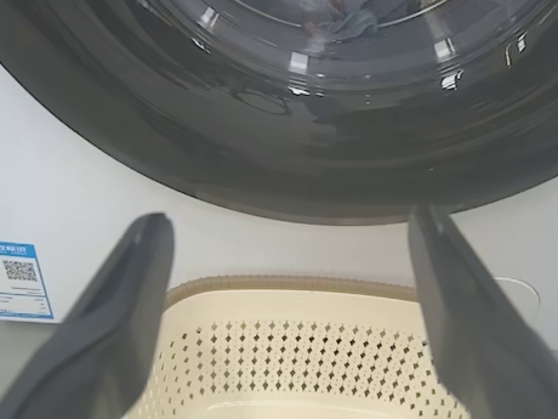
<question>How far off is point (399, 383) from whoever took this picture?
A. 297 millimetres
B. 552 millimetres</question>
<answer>B</answer>
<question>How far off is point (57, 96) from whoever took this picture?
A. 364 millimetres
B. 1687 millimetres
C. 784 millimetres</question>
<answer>A</answer>
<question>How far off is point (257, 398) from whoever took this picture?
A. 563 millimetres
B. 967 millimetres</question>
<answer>A</answer>
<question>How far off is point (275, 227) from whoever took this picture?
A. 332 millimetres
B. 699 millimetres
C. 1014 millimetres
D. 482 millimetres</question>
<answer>D</answer>
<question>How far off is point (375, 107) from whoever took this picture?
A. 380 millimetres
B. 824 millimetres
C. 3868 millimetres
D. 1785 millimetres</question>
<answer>A</answer>
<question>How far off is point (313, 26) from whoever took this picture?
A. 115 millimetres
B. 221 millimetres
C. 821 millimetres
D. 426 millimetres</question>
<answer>D</answer>
